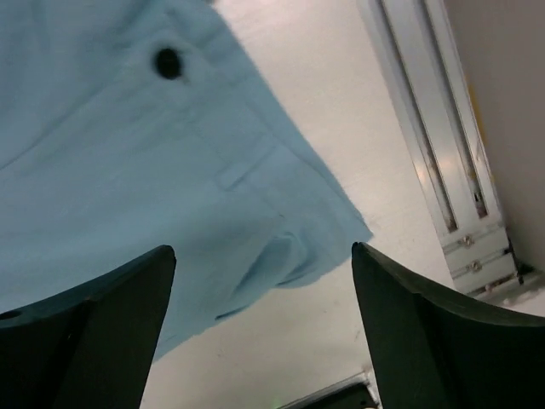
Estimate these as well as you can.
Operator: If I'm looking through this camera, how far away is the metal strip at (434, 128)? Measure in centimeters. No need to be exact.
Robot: 26 centimeters, roughly.
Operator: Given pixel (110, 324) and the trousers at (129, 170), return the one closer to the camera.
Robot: pixel (110, 324)
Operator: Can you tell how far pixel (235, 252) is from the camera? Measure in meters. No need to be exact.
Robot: That's 0.27 meters.
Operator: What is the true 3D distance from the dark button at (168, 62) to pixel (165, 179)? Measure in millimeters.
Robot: 82 millimeters or so.
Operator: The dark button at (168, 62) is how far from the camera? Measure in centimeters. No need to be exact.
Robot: Somewhere near 23 centimeters.
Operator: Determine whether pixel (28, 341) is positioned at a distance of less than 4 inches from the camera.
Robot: Yes
